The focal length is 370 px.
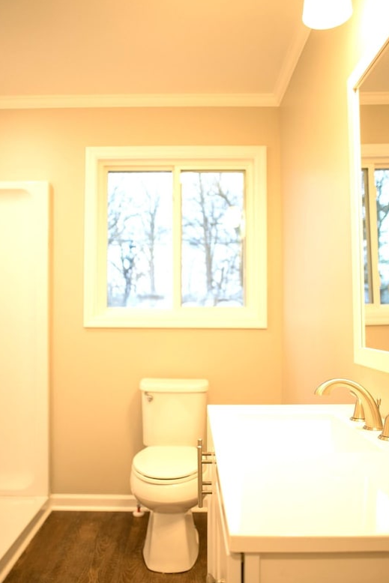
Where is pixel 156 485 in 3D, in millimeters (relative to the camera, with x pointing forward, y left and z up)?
(1586, 171, -866)

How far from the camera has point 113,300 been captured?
2.38 metres

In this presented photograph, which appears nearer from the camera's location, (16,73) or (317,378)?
(317,378)

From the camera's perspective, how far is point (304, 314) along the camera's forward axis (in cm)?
181

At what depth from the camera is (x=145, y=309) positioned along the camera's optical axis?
2.35 metres

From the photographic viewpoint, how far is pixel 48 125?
2.33 metres

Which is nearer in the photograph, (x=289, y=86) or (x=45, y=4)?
(x=45, y=4)

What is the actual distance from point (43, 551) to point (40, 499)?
389 millimetres

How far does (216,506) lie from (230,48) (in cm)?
207

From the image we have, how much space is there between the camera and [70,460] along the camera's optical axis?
2.20 metres

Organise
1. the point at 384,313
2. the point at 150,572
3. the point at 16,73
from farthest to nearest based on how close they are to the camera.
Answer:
the point at 16,73 > the point at 150,572 > the point at 384,313

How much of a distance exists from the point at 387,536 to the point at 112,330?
6.30ft

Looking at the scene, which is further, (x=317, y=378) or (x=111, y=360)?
(x=111, y=360)

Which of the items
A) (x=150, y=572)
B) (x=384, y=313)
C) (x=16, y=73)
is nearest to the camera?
(x=384, y=313)

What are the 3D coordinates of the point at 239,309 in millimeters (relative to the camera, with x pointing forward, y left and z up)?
(2348, -287, -116)

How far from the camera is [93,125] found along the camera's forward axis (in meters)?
2.34

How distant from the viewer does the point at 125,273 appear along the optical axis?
2405mm

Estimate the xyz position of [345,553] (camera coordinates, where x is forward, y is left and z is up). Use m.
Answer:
(0.52, -0.22, -0.38)

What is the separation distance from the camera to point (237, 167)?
2.40 metres

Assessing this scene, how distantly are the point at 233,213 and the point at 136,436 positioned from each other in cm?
156

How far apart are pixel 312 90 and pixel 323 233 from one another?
669 millimetres

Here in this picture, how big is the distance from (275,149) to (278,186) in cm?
23

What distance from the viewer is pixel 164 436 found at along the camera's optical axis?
202 centimetres
